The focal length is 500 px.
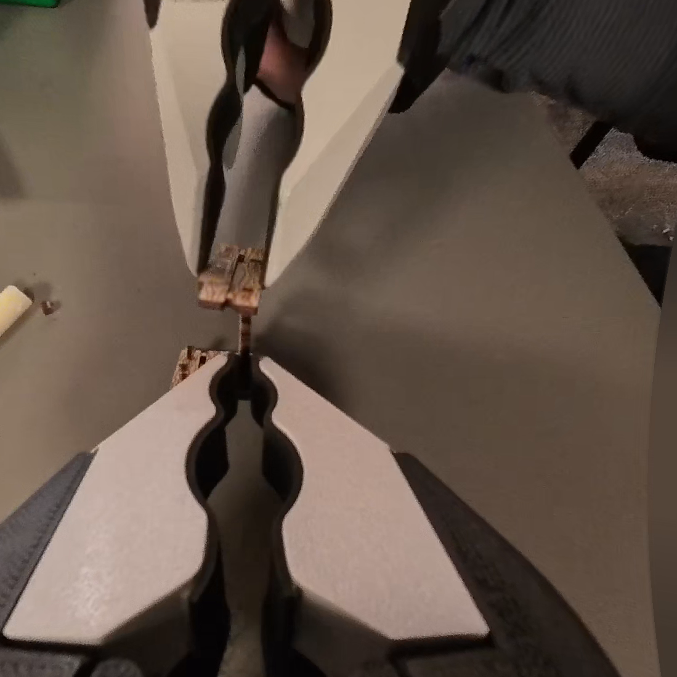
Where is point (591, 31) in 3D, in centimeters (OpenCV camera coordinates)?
(10.7, -13.3, 27.0)

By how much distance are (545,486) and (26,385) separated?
0.179 meters

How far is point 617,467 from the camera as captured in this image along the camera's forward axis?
0.617ft

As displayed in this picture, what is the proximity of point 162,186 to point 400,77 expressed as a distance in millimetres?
109

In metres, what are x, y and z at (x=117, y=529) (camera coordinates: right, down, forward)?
(-0.035, 0.031, 0.070)

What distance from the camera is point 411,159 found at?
0.250 meters

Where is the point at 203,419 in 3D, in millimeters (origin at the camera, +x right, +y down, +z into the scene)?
(-29, 18, 100)

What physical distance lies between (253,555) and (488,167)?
203 millimetres

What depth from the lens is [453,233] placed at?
0.230 metres

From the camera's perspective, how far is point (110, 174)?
0.207 metres

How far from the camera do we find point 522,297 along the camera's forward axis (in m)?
0.220

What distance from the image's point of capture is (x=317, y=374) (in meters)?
0.180

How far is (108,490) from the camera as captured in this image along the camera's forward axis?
0.078 metres

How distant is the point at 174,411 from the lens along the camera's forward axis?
0.334ft

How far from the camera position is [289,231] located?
0.140 metres
